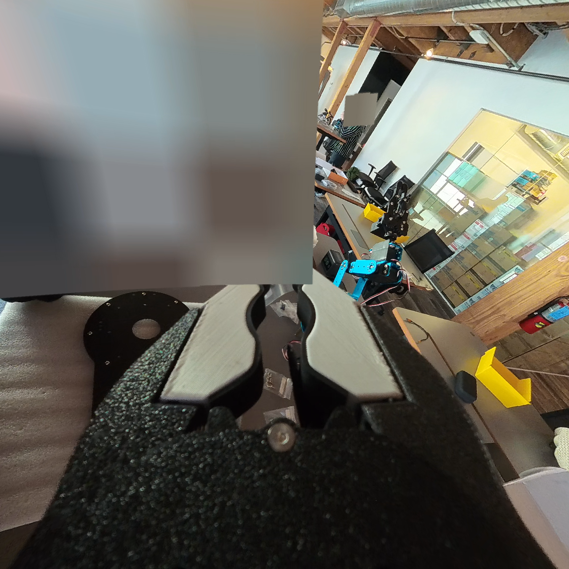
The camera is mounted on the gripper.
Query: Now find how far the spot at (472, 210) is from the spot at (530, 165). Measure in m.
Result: 0.822 m
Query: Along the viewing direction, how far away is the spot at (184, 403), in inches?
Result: 2.5 in
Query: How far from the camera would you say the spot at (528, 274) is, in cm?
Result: 194.5 cm
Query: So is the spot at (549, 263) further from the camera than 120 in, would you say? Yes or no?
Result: No
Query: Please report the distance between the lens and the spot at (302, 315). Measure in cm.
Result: 11.0 cm
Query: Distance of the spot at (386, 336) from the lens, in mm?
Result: 81 mm
